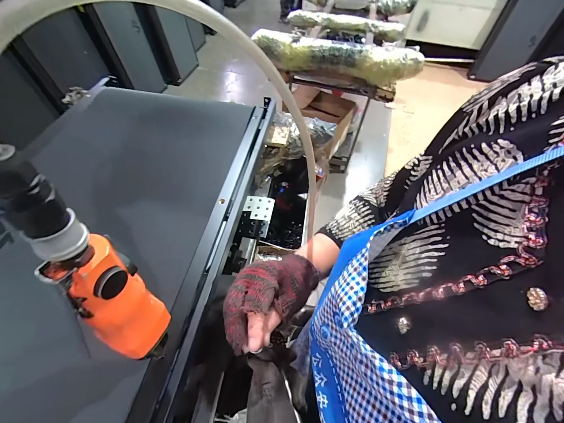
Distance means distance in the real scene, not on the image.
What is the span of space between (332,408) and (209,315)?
0.977ft

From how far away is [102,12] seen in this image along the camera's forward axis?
6.636ft

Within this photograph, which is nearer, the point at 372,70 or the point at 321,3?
the point at 372,70

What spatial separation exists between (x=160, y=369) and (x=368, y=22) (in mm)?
2020

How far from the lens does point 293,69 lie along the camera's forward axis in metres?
1.476

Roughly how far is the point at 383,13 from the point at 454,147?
7.525ft

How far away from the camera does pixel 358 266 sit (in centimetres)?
21.9

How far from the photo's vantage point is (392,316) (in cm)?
21.6

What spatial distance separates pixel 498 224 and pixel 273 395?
0.254m

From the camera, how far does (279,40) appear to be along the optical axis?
4.534ft

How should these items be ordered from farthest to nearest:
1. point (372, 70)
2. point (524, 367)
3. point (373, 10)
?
point (373, 10)
point (372, 70)
point (524, 367)

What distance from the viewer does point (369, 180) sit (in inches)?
84.98

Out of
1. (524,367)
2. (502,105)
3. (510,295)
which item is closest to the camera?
(524,367)

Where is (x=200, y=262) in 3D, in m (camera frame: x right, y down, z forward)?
(-0.132, 0.082, 0.433)

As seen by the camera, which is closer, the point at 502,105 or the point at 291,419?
the point at 502,105

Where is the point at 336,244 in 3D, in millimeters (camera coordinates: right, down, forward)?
(80, 49, 386)

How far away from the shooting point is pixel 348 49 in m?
1.341

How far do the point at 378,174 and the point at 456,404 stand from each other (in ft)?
7.179

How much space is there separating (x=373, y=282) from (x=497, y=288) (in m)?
0.101

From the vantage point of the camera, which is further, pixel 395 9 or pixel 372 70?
pixel 395 9

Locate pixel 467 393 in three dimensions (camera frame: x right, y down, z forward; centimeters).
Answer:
(11.0, 10.7, 15.7)

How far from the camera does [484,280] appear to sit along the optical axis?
6.95 inches

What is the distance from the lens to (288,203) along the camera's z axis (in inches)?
34.68
